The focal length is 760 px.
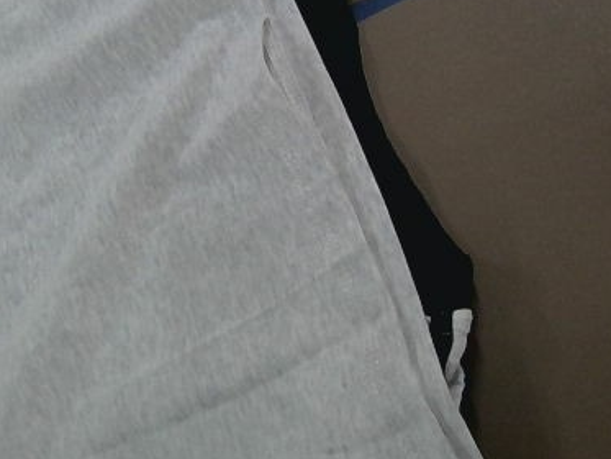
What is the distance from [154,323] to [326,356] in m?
0.08

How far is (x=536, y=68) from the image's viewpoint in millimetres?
300

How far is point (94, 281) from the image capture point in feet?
1.12

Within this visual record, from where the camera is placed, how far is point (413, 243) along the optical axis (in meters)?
0.30

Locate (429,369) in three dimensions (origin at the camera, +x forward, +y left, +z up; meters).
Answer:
(0.280, -0.046, -0.052)

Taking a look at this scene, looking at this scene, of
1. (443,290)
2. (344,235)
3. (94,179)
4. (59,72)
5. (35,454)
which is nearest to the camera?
(443,290)

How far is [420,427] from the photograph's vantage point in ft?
0.91

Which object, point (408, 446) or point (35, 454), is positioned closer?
point (408, 446)

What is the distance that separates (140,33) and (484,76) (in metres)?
0.17

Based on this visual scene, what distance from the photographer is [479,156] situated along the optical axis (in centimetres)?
29.9

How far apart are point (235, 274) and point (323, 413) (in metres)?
0.07

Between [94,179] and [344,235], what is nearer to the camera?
[344,235]

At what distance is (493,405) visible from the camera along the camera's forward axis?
0.27 meters

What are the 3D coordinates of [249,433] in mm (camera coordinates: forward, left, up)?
(299, 22, -80)

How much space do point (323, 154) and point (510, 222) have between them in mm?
82

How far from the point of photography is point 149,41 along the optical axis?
37.7 centimetres

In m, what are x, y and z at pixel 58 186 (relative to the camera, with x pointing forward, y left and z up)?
(0.371, 0.121, 0.021)

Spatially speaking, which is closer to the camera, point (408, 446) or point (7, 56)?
point (408, 446)

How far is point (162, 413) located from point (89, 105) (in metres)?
0.16

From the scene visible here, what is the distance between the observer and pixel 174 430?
31.1cm

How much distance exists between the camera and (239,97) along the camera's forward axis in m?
0.34

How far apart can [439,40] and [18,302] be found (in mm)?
226

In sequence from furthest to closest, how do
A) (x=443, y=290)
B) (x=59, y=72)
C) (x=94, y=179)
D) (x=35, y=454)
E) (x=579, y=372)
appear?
(x=59, y=72)
(x=94, y=179)
(x=35, y=454)
(x=443, y=290)
(x=579, y=372)
